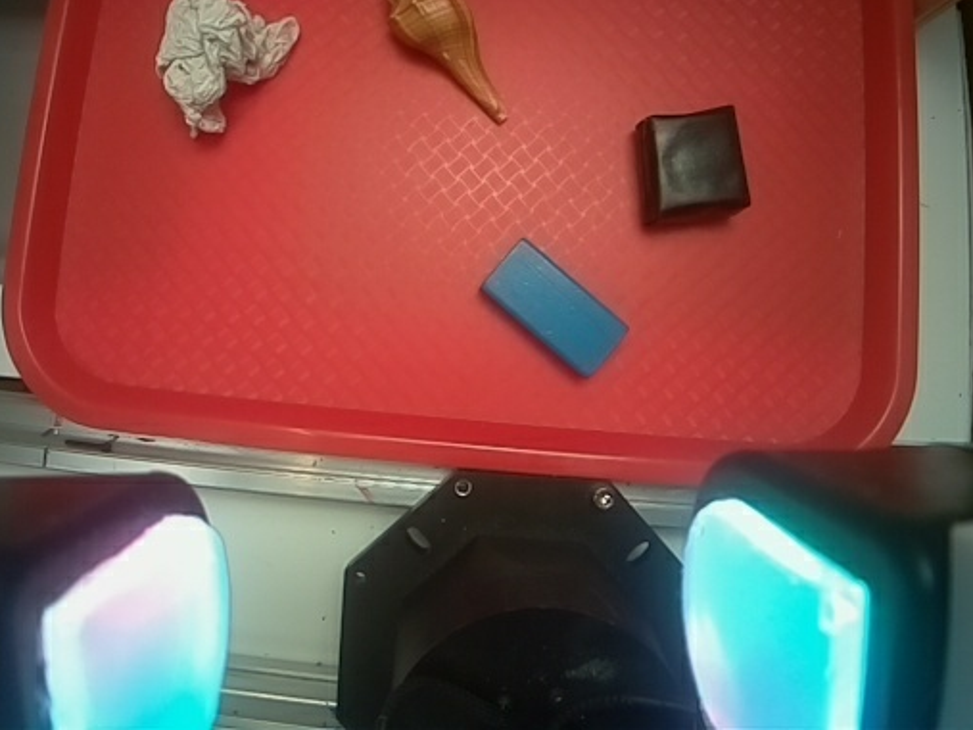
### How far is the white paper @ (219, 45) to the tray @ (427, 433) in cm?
19.4cm

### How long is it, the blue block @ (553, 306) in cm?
6.4cm

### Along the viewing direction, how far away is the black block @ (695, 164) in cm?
28.1cm

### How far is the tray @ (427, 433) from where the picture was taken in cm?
28.7cm

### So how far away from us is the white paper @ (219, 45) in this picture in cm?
27.1cm

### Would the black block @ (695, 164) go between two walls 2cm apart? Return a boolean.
false

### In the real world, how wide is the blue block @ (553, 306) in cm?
3.1cm

